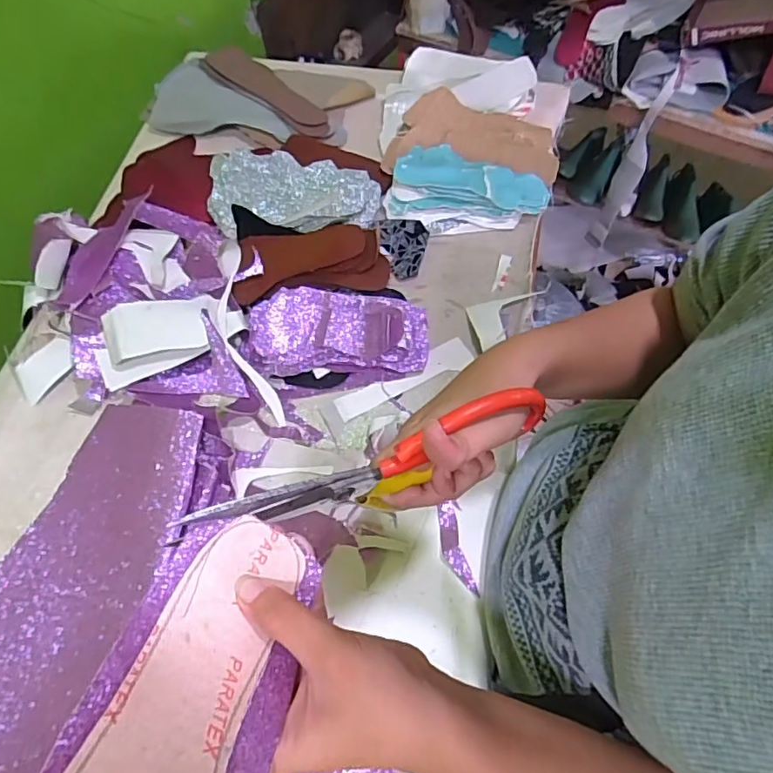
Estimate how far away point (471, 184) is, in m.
0.707
